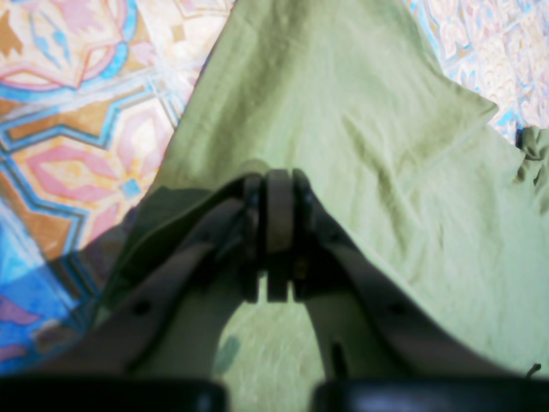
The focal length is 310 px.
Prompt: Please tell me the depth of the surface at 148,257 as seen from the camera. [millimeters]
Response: 135 mm from the camera.

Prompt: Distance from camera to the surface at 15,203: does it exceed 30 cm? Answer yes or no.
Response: no

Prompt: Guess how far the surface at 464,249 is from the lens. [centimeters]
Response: Roughly 32.5 cm.

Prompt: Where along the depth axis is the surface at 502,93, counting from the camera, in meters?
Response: Its depth is about 0.397 m.

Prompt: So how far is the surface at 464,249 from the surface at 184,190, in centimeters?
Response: 30.2 cm

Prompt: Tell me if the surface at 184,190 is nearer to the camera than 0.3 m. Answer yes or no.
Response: yes

